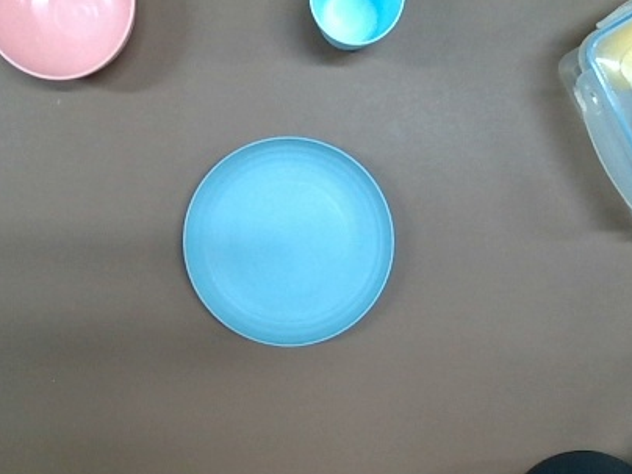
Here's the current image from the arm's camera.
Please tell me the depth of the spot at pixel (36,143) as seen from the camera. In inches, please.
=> 23 inches
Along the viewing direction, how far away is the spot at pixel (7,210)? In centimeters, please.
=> 59 centimeters
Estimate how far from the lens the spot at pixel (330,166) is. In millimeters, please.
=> 586 millimeters
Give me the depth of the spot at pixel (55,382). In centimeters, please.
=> 61 centimeters
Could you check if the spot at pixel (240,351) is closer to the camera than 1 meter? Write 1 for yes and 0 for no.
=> 1
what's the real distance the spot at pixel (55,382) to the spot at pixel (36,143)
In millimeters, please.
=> 241 millimeters
